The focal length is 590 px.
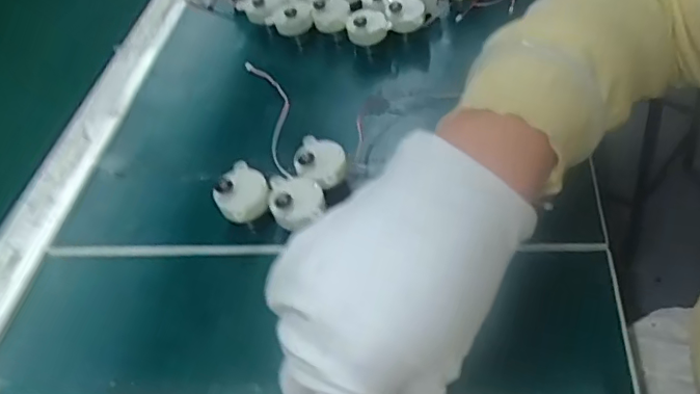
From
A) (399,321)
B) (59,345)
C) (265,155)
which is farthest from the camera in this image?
(265,155)

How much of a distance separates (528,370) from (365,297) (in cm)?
12.8

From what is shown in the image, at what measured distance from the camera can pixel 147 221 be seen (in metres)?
0.402

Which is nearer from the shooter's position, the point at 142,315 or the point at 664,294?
the point at 142,315

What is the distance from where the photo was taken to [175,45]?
0.546m

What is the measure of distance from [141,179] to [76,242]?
60 millimetres

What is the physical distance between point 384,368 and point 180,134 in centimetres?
30.0

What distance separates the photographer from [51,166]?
17.72 inches

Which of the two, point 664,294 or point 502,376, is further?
point 664,294

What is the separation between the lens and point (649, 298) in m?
1.134

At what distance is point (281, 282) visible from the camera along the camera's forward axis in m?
0.244

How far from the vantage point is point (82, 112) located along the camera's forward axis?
491 mm

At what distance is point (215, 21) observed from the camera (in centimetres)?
56.6

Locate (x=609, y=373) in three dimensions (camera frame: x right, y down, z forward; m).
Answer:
(0.128, 0.087, 0.281)

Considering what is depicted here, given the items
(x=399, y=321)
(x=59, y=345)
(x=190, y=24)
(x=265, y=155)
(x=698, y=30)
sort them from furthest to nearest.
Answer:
(x=190, y=24) → (x=265, y=155) → (x=59, y=345) → (x=698, y=30) → (x=399, y=321)

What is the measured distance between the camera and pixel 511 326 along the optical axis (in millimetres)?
309

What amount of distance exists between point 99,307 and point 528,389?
24.9 centimetres

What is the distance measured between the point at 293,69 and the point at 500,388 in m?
0.304

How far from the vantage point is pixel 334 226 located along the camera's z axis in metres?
0.241

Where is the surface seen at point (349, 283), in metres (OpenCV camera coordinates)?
(0.000, 0.031, 0.217)

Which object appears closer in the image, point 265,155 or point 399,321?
point 399,321

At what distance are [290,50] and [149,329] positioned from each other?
0.259m

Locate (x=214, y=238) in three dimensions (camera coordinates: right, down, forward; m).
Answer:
(-0.084, 0.026, 0.383)
